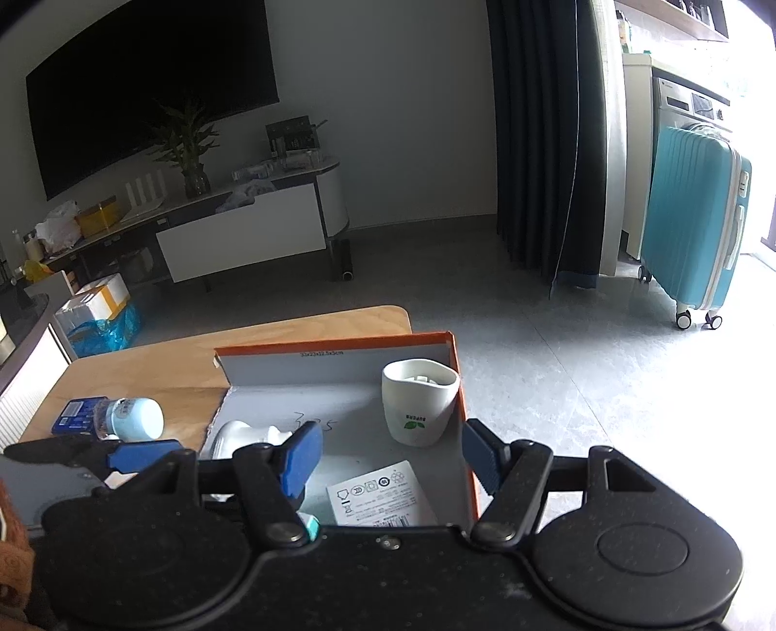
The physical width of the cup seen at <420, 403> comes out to 49 mm.
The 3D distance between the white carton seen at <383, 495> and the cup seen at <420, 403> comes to 65 mm.
